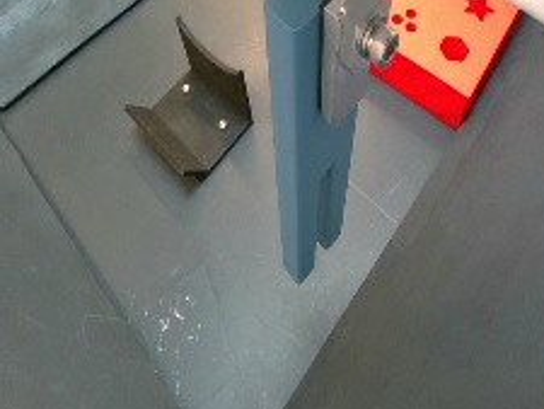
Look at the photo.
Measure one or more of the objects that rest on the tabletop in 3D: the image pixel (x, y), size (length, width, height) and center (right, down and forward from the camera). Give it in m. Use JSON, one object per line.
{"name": "black curved bracket", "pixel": [206, 112], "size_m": [0.120, 0.108, 0.055], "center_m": [-0.105, -0.105, 0.473]}

